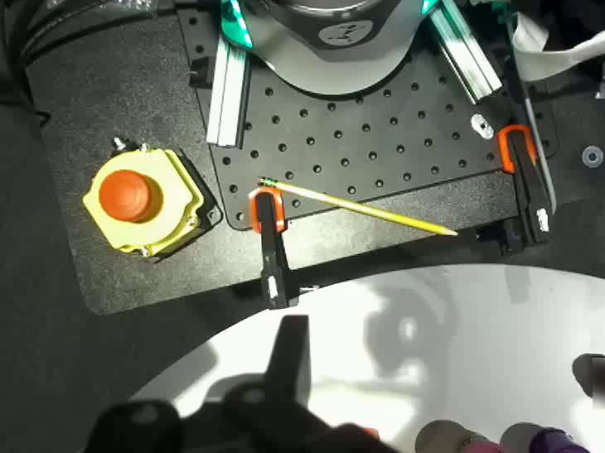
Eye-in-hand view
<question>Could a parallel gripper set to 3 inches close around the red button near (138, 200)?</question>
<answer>Yes.</answer>
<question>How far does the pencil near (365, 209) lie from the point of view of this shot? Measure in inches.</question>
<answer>21.1</answer>
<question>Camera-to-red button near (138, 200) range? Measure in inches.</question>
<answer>18.0</answer>
